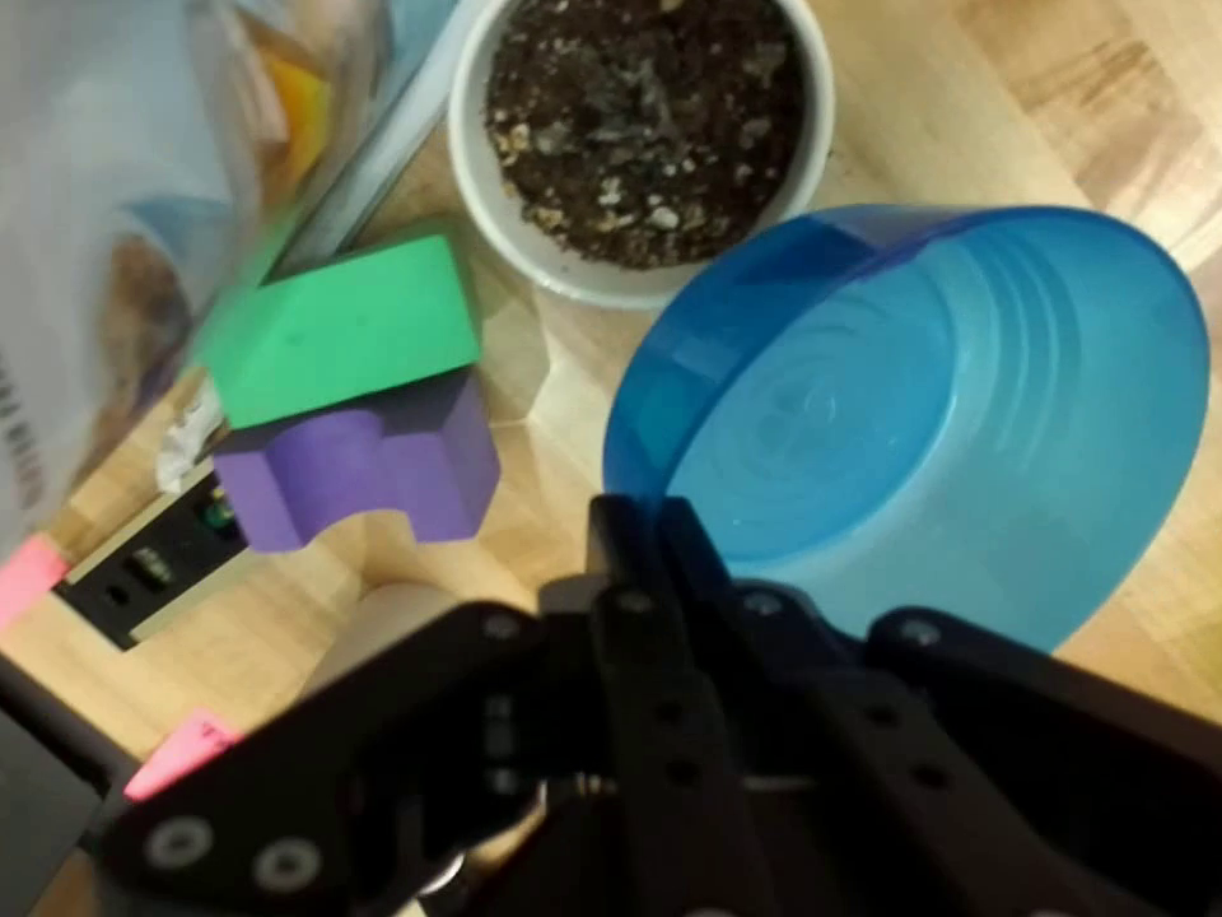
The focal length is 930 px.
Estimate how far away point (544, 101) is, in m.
0.225
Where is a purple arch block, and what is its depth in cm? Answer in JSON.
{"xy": [357, 465], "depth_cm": 28.4}
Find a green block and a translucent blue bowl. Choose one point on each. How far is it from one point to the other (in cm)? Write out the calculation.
Green block: at (351, 330), depth: about 25.5 cm
Translucent blue bowl: at (847, 406), depth: about 20.4 cm
Difference across the image: about 11.7 cm
Depth difference = 25.5 - 20.4 = 5.1 cm
Distance = sqrt(difference across the image^2 + depth difference^2) = sqrt(11.7^2 + 5.1^2) = 12.8 cm
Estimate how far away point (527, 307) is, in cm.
28.9
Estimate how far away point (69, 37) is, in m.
0.121
